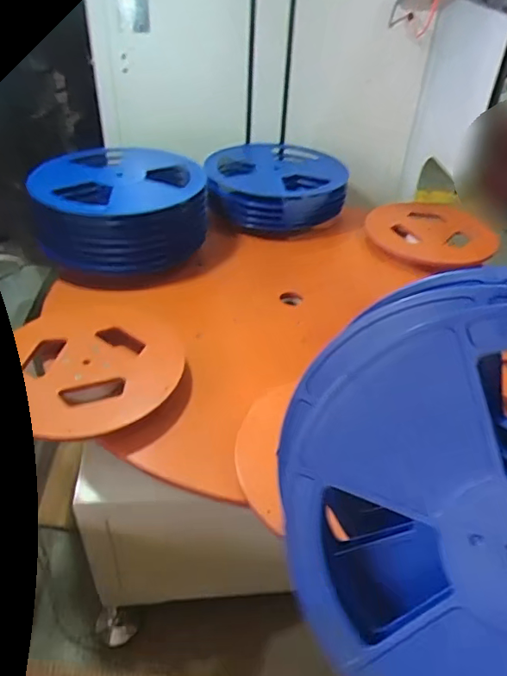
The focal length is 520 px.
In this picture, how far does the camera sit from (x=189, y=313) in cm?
86.0

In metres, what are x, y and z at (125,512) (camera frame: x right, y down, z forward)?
(-0.177, 0.241, 0.723)

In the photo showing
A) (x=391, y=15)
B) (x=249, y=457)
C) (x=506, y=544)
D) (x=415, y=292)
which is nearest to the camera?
(x=506, y=544)

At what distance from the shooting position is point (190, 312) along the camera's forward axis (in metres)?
0.860

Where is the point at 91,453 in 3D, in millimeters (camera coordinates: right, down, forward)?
(-228, 164, 739)

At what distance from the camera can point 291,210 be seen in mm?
1025

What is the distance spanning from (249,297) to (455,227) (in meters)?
0.506

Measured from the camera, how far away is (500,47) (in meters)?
1.472

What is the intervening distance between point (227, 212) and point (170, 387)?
0.428 metres

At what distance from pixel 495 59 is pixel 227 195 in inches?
40.86

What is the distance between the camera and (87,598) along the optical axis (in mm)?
970

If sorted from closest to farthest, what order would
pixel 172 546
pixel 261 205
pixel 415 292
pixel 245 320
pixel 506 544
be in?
pixel 506 544
pixel 415 292
pixel 172 546
pixel 245 320
pixel 261 205

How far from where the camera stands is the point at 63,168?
920 millimetres

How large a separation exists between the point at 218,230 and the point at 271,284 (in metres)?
0.172

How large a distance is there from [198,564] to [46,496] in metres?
0.452

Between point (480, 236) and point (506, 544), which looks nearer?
point (506, 544)

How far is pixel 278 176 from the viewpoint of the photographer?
3.533 feet

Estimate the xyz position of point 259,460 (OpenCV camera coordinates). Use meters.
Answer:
(0.007, 0.142, 0.606)

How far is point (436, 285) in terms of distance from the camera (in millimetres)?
374

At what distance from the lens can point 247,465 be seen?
1.965 ft

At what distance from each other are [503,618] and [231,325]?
1.973ft

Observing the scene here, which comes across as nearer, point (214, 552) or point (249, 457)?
point (249, 457)

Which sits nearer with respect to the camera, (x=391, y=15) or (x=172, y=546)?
(x=172, y=546)
